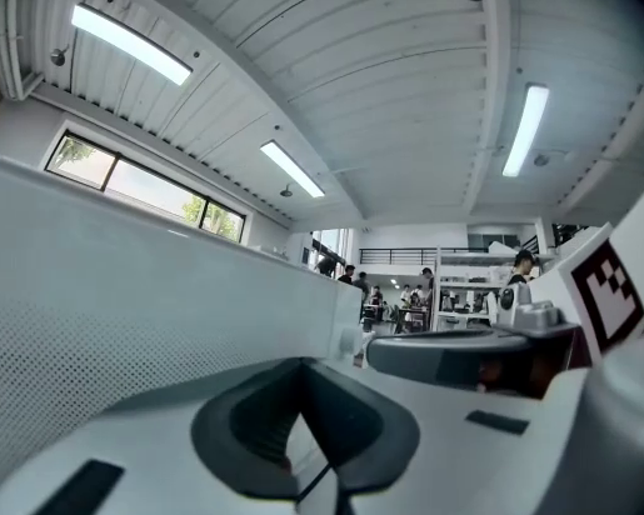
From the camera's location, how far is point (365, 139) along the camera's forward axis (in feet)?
6.802

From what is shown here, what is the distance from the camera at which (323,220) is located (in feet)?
13.678

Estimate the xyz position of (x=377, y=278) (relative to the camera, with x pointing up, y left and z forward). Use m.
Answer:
(-0.534, -1.453, 4.908)

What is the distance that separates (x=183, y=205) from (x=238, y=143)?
4.685ft

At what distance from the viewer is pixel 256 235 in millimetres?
3821

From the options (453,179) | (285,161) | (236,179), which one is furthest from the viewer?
(236,179)

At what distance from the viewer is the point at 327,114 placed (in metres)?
1.772

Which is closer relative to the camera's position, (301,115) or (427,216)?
(301,115)

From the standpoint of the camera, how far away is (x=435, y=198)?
3064 millimetres

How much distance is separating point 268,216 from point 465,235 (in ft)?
16.685

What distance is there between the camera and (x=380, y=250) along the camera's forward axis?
16.033ft

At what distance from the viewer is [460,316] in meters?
2.235

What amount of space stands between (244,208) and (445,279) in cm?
384.1

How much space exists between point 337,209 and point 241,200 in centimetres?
195.5

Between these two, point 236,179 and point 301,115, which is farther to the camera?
point 236,179

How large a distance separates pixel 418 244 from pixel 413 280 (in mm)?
931

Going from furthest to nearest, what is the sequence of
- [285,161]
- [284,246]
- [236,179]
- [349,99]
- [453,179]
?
[284,246]
[236,179]
[453,179]
[285,161]
[349,99]

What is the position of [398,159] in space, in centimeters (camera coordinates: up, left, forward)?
(131.1, -103.7, 233.9)

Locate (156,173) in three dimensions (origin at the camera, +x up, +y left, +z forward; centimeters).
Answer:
(137.0, 250.8, 216.2)

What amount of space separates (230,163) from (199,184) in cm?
66.1

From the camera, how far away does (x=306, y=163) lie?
2606mm

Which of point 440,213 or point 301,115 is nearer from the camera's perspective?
point 301,115

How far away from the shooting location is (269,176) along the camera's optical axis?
2965 mm
